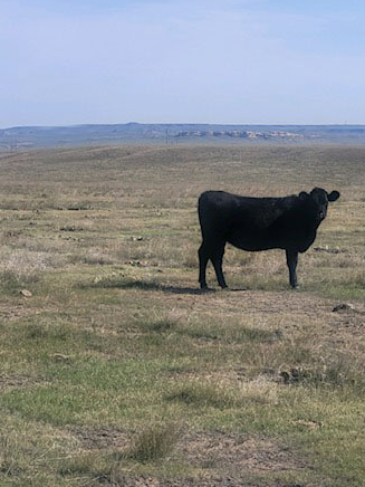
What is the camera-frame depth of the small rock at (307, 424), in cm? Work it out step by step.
Edge pixels: (293, 421), (322, 426)
Real size across the view ≈ 29.0 cm
Size in the image = √((322 − 293)² + (426 − 421)²) = 29 px
Focal length ≈ 850 px
Distance = focal length × real size ÷ size in the image = 850 × 29.0 ÷ 29 = 850.0 cm
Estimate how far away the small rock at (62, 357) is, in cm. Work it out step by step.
Edge pixels: (51, 356), (72, 358)
Real size across the view ≈ 28.3 cm
Size in the image = √((72 − 51)² + (358 − 356)²) = 21 px
Distance = focal length × real size ÷ size in the image = 850 × 28.3 ÷ 21 = 1145.5 cm
